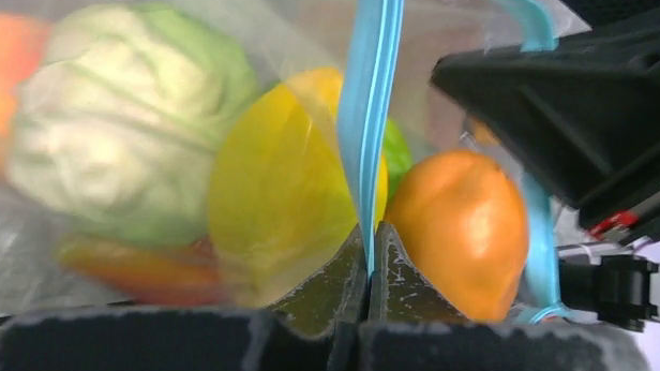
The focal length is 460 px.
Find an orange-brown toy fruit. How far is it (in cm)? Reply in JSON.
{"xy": [456, 212], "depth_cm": 16.4}
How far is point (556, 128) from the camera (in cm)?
18.1
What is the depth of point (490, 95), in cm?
18.6
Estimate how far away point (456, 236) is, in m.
0.16
